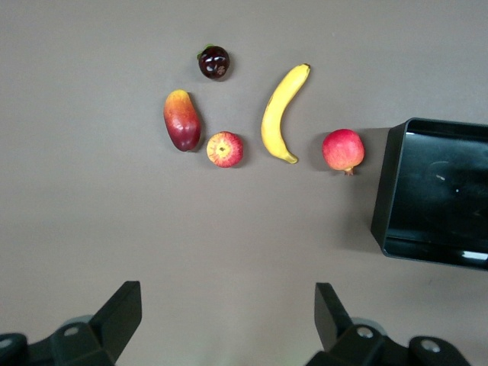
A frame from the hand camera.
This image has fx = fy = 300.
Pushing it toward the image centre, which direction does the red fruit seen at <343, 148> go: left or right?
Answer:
left
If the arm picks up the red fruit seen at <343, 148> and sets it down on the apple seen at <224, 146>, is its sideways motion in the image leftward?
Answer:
yes
